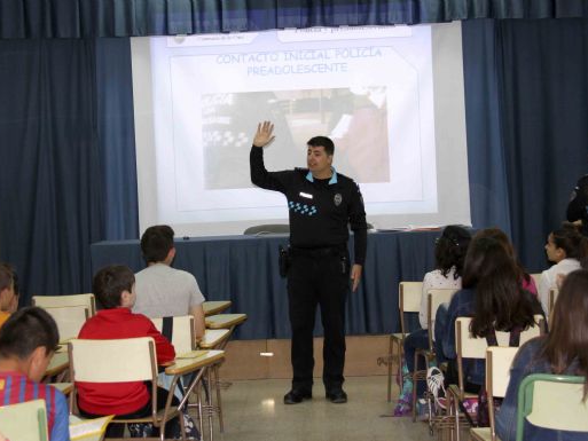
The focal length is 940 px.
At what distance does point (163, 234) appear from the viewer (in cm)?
494

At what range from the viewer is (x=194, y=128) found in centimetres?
864

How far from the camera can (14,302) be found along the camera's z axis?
443 cm

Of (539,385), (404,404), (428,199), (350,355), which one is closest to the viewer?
(539,385)

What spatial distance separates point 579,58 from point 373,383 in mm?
3930

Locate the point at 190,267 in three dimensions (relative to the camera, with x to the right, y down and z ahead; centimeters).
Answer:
(-75, 34, 687)

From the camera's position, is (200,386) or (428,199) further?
(428,199)

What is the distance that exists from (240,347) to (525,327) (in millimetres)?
3387

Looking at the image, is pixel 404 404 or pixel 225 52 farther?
pixel 225 52

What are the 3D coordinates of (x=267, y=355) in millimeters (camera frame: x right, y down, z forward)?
(-194, 994, 6939)

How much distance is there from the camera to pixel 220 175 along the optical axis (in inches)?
339

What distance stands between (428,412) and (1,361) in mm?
3088

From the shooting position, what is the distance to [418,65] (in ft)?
28.1

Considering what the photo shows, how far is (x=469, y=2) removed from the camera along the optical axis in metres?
8.45

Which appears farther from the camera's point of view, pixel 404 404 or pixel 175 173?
pixel 175 173

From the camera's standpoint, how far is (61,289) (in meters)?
8.82

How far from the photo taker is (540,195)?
28.7 feet

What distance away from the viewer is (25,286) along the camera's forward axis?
28.8ft

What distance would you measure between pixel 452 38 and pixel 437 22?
0.83ft

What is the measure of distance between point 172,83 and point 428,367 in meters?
4.58

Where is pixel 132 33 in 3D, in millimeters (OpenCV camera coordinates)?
(-1451, -1677, 8449)

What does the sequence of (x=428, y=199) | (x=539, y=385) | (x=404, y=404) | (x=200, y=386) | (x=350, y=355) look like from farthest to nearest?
(x=428, y=199) → (x=350, y=355) → (x=404, y=404) → (x=200, y=386) → (x=539, y=385)

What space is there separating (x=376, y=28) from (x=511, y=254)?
4634 millimetres
